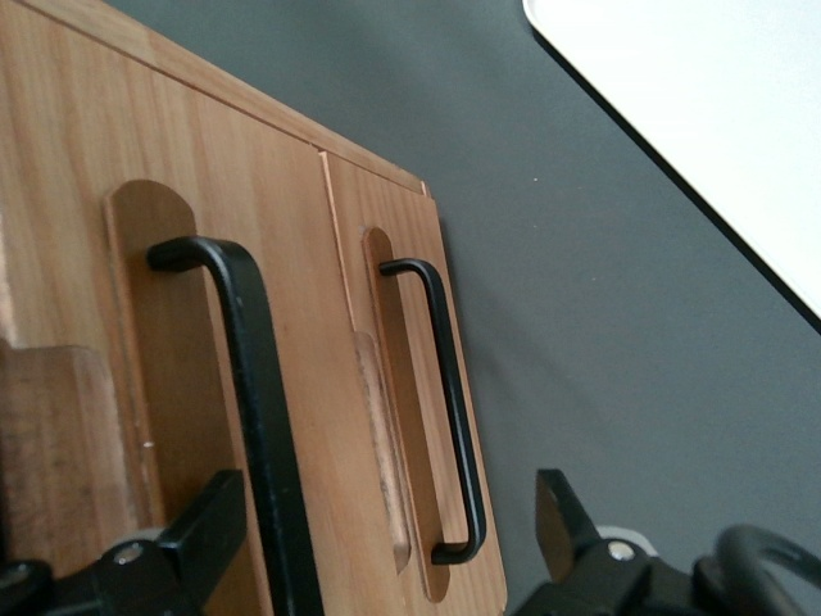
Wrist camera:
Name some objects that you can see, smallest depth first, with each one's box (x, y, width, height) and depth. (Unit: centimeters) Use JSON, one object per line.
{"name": "wooden cabinet", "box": [0, 0, 505, 616], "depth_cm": 12.7}
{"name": "white board", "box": [523, 0, 298, 317], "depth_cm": 31.7}

